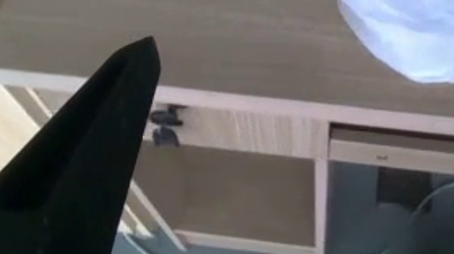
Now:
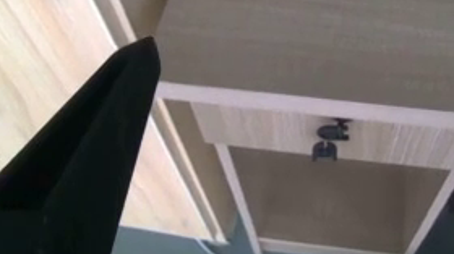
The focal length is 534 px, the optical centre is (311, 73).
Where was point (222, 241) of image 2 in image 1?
[147, 234]
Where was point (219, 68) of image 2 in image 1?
[46, 54]
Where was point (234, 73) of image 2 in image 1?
[59, 59]
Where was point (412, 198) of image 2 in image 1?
hidden
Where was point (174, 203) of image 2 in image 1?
hidden
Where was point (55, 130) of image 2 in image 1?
on the gripper
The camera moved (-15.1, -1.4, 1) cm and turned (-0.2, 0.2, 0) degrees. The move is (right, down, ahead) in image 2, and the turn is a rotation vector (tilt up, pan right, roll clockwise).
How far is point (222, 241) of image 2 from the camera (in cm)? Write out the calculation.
Same point in image 1: (147, 234)
Lens distortion: small
Without the rotation = (147, 234) rotated by (0.2, -0.2, 0) degrees = (145, 232)
Disparity in x = 145 - 222 = -77 px
Pixels from centre = 145 - 311 = -166 px
Depth = (focal length * move right - pixels from centre * move ahead) / disparity = (534 * (-15.1) - (-166) * 1) / (-77) = (-8063.4 - (-166)) / (-77) = -7897.4 / (-77) = 102.6 cm
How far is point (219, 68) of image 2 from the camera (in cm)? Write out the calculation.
Same point in image 1: (46, 54)
Lens distortion: small
Without the rotation = (46, 54) rotated by (0.2, -0.2, 0) degrees = (44, 52)
Disparity in x = 44 - 219 = -175 px
Pixels from centre = 44 - 311 = -267 px
Depth = (focal length * move right - pixels from centre * move ahead) / disparity = (534 * (-15.1) - (-267) * 1) / (-175) = (-8063.4 - (-267)) / (-175) = -7796.4 / (-175) = 44.6 cm
